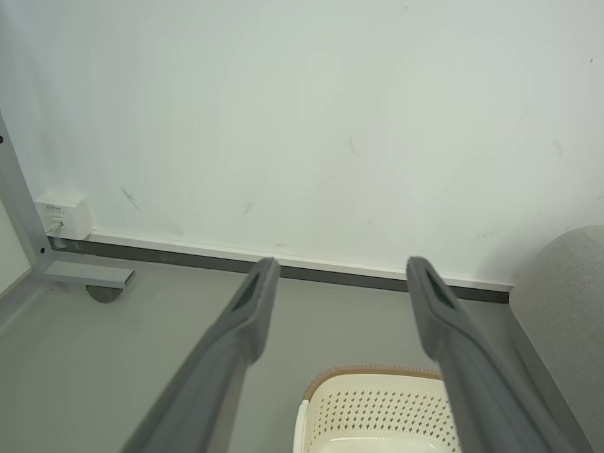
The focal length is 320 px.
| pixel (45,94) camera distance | 59.4 cm. |
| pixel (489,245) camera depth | 71.2 cm. |
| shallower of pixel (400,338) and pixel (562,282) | Pixel (562,282). |
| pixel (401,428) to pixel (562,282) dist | 37.0 cm. |
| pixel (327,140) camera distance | 60.4 cm. |
